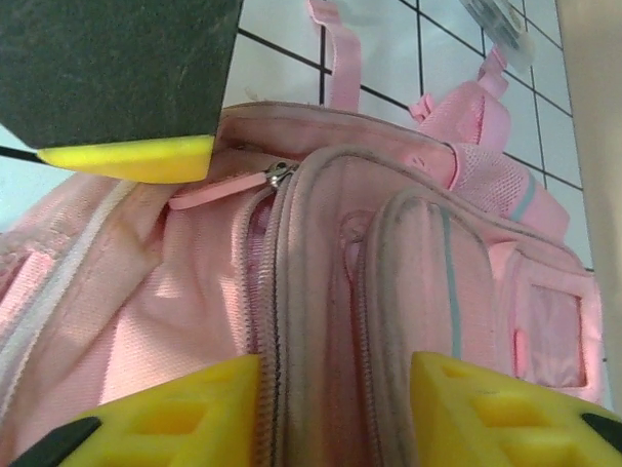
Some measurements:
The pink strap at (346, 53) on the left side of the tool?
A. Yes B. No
B
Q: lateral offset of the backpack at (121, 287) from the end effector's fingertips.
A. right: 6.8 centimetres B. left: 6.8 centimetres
B
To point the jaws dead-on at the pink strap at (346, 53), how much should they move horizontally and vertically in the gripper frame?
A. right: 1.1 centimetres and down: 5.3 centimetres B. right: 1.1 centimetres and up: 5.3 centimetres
B
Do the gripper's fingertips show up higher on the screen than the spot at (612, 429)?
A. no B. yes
B
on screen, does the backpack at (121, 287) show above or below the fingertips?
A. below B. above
B
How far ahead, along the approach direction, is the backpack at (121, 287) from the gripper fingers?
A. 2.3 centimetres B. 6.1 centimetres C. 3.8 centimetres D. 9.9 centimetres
C
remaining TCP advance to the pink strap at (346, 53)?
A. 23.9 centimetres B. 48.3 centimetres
A
